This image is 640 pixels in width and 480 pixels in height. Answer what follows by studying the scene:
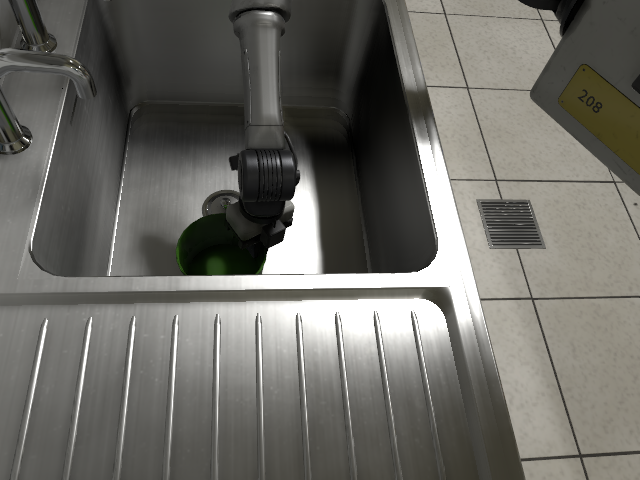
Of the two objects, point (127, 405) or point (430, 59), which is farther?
point (430, 59)

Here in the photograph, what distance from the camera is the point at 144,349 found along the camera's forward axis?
571 millimetres

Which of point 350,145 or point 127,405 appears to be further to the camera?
point 350,145

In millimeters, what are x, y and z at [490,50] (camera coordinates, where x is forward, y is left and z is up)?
(2336, -737, 819)

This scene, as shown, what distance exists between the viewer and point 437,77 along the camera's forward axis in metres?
2.202

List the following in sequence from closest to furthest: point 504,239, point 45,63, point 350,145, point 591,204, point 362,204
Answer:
point 45,63
point 362,204
point 350,145
point 504,239
point 591,204

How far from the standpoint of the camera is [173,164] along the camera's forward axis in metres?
1.044

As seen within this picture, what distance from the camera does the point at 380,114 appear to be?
93.8 cm

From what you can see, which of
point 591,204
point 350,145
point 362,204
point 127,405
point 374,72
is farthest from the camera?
point 591,204

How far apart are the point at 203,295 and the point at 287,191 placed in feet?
0.677

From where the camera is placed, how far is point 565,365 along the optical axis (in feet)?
5.258

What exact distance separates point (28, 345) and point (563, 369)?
1.480 m

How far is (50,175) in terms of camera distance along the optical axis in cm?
67.5

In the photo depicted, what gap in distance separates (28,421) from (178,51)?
0.736 metres

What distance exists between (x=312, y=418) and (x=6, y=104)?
0.499m

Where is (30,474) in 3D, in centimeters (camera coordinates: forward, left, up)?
(49.8, 26.7, -21.6)

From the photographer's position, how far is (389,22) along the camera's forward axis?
904mm

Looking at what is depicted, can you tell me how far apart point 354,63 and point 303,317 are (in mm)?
637

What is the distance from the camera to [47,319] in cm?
57.5

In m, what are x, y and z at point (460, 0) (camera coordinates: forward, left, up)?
(2.501, -0.650, 1.109)

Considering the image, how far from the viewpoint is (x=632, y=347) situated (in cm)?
166.2

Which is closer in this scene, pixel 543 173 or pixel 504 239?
pixel 504 239

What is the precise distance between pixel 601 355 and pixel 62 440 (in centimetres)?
157.5
